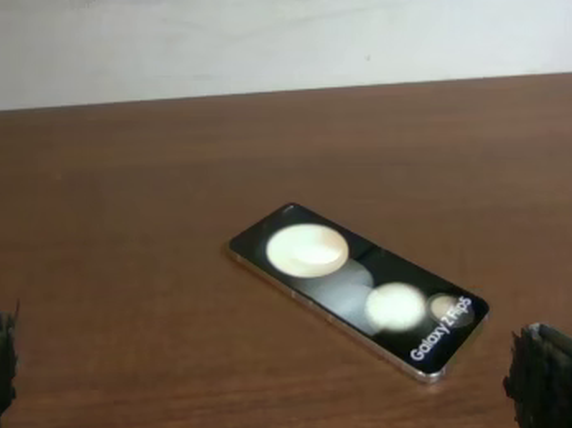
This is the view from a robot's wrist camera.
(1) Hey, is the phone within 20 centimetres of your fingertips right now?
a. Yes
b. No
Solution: b
